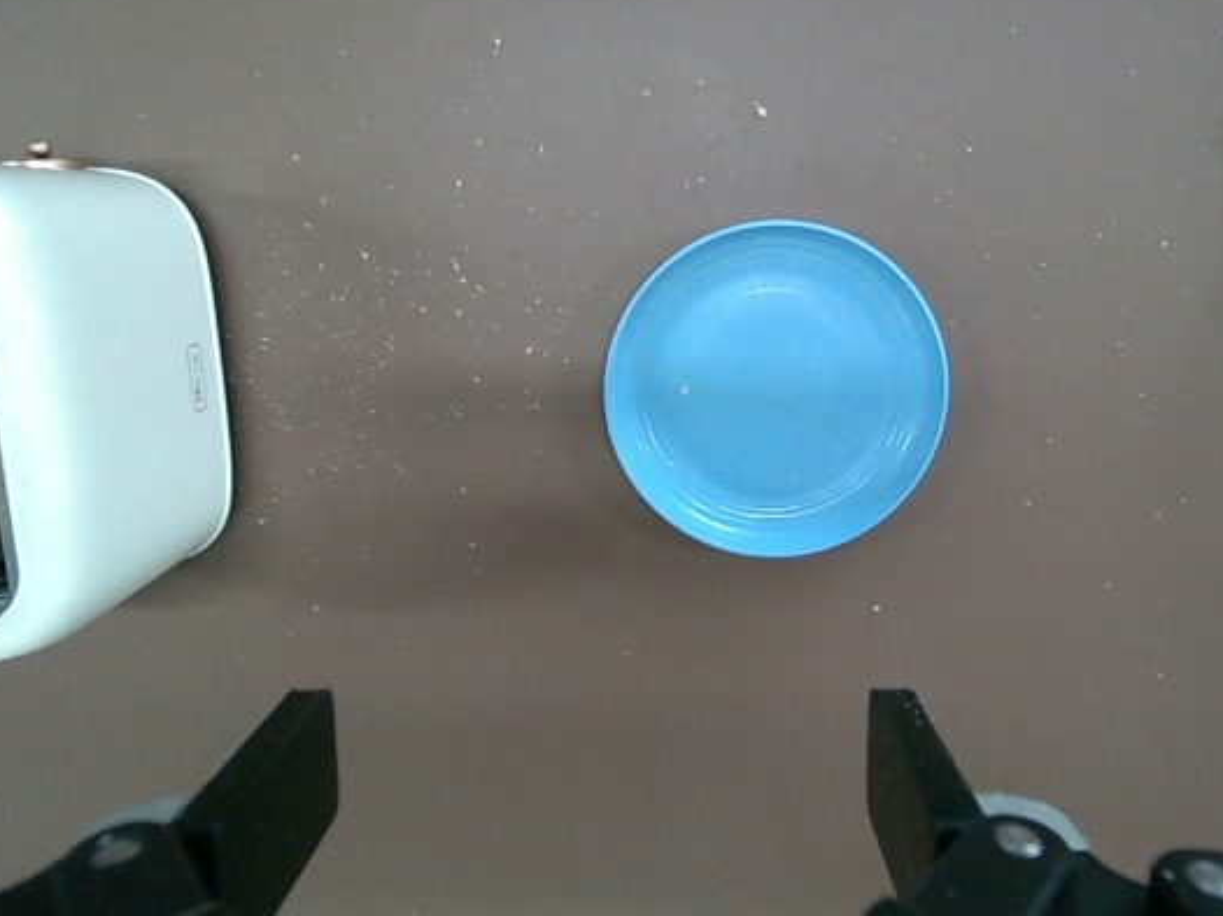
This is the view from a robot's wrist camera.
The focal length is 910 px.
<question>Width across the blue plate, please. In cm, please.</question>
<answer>That'd be about 19.9 centimetres.</answer>
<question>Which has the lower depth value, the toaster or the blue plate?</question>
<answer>The toaster is nearer the lens.</answer>
